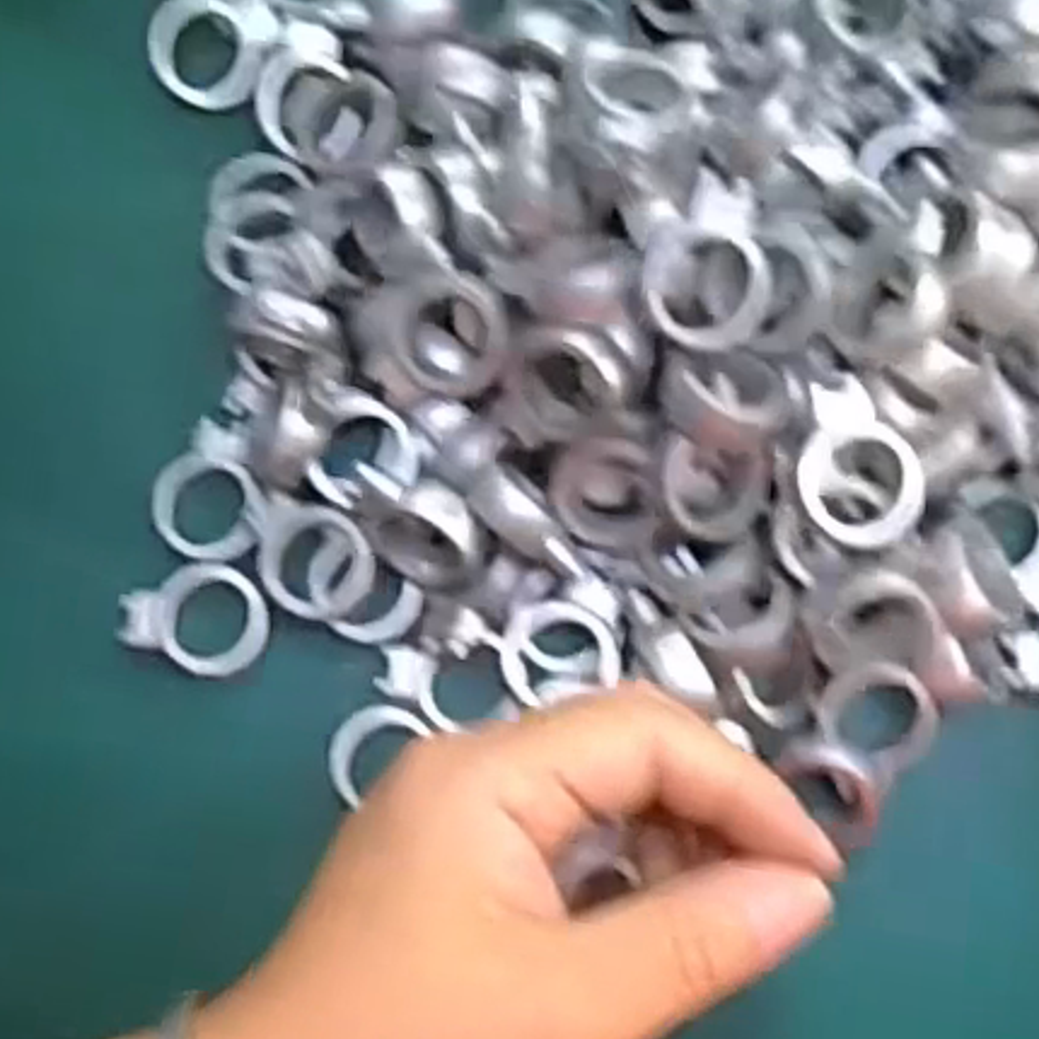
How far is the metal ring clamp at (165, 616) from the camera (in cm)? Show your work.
Edge pixels: (119, 623), (270, 623)
True size ≈ 3.6 cm
Size in the image = 270 - 119 = 151 px
Focal length ≈ 1410 px
Depth = focal length × true size / size in the image = 1410 × 3.6 / 151 = 33.6 cm
